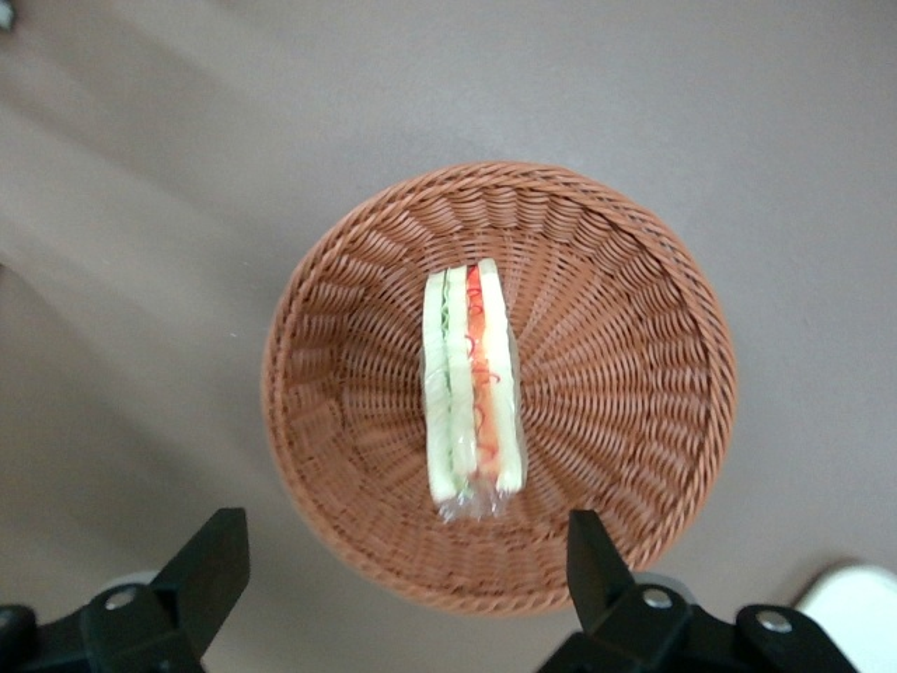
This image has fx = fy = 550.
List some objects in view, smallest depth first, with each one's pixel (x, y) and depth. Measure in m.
- wrapped sandwich: [477, 457]; 0.271 m
- brown wicker basket: [630, 386]; 0.370 m

